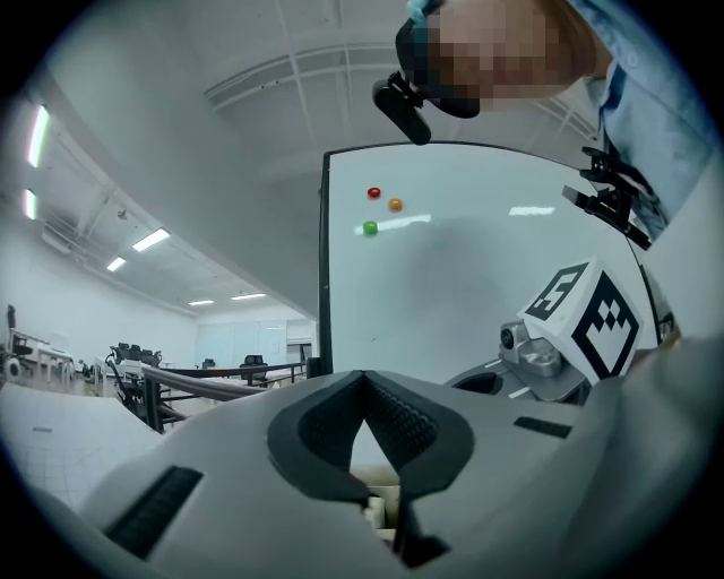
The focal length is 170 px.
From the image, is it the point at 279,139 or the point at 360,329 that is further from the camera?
the point at 279,139

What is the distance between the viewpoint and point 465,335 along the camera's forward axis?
9.06 inches

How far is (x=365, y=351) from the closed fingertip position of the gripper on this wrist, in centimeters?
13.8

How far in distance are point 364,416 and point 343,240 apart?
0.284 metres

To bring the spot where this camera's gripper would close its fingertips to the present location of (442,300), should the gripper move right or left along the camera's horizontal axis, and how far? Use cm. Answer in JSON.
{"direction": "right", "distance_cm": 11.8}

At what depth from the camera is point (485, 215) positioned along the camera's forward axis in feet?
0.970

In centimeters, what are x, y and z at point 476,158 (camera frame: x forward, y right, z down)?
(36.5, 32.9, -37.9)

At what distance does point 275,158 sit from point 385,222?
96.94 inches

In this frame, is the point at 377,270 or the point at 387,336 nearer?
the point at 387,336

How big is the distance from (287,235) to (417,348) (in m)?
2.932

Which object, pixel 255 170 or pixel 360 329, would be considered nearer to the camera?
pixel 360 329

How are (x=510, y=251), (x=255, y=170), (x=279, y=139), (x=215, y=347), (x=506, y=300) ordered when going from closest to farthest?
(x=506, y=300) → (x=510, y=251) → (x=279, y=139) → (x=255, y=170) → (x=215, y=347)

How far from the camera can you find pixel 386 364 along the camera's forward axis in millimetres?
232

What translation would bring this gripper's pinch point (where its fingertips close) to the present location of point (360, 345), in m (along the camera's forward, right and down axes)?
(0.137, -0.011, 0.030)

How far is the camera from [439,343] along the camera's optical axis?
0.232m

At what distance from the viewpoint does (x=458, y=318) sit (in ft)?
0.787

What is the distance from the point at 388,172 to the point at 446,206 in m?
0.171

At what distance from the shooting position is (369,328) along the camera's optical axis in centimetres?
25.4

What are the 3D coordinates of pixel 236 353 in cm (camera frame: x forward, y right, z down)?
(404.4, -356.2, 180.7)

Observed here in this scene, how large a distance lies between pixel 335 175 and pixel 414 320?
0.400 metres

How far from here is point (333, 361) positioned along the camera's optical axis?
0.798 feet

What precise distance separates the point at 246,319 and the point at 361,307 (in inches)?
215.56

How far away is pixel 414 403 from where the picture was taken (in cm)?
6.2

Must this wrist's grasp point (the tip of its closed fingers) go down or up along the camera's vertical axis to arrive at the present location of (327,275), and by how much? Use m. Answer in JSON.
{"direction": "up", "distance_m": 0.079}

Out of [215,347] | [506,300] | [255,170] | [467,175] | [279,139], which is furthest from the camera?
[215,347]

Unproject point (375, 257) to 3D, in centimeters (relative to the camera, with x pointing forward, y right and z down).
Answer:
(29.4, 2.2, -5.7)

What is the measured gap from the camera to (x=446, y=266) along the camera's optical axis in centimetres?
27.0
